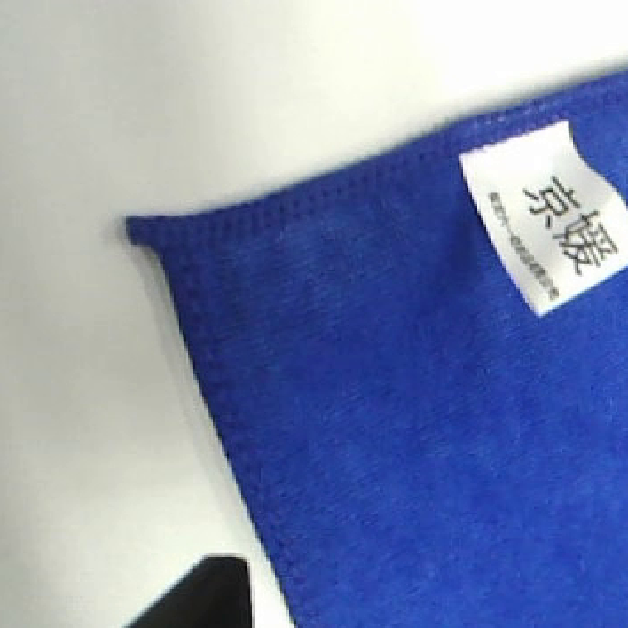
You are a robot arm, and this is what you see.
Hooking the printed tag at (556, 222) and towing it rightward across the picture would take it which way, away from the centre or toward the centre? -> away from the centre
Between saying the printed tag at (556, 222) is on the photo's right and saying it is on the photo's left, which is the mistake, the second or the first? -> the second
